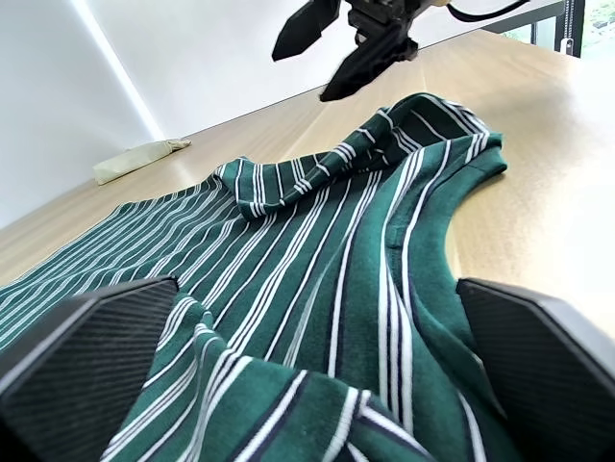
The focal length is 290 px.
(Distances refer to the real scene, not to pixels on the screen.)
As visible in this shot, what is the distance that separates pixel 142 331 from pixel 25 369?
30 millimetres

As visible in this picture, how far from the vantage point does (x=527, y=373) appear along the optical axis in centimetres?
6.2

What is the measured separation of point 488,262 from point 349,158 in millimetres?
138

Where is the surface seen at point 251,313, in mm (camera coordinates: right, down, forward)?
(-30, 33, 147)

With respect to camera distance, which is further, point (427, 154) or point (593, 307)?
point (427, 154)

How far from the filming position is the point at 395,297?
0.106m

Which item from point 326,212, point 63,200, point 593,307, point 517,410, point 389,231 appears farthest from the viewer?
point 63,200

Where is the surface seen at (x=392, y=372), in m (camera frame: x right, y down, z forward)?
(0.024, 0.037, 0.088)

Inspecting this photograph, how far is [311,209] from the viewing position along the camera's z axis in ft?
0.712

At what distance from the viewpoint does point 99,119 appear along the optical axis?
0.782 meters

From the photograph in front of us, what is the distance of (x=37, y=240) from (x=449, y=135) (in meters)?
0.562

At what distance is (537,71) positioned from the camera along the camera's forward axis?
0.291m

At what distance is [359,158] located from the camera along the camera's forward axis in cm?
23.3

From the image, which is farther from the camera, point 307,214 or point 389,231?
point 307,214

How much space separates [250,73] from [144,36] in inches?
11.62

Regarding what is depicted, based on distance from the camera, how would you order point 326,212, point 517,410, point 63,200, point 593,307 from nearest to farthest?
point 517,410 → point 593,307 → point 326,212 → point 63,200

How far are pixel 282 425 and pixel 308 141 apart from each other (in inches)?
14.63

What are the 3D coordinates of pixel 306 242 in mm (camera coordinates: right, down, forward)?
(-3, -4, 182)

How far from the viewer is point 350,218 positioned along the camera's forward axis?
18.6 cm

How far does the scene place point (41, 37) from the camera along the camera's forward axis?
668mm

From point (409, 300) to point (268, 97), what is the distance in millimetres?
862

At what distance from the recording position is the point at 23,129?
2.082ft

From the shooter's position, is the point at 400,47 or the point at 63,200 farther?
the point at 63,200
